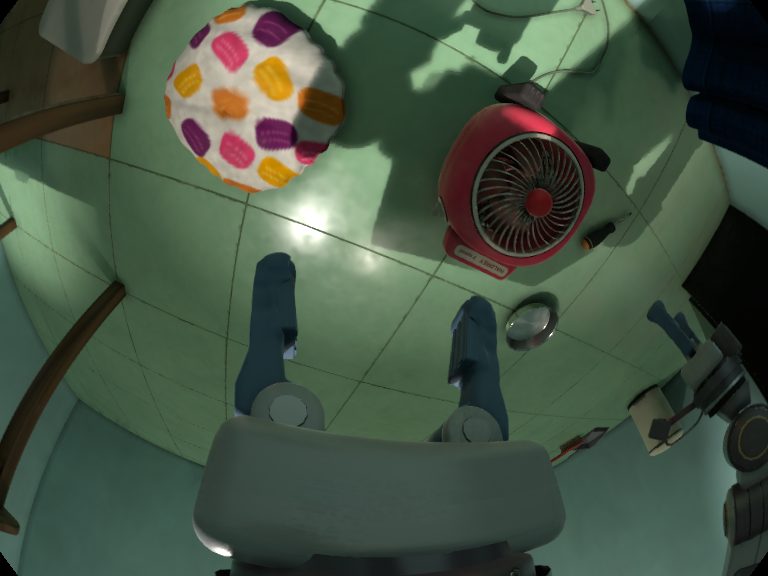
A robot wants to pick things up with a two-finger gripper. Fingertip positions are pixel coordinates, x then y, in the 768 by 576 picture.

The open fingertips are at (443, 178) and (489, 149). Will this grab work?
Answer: No

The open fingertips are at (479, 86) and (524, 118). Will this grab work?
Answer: No

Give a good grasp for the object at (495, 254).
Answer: [[435, 174], [492, 192]]

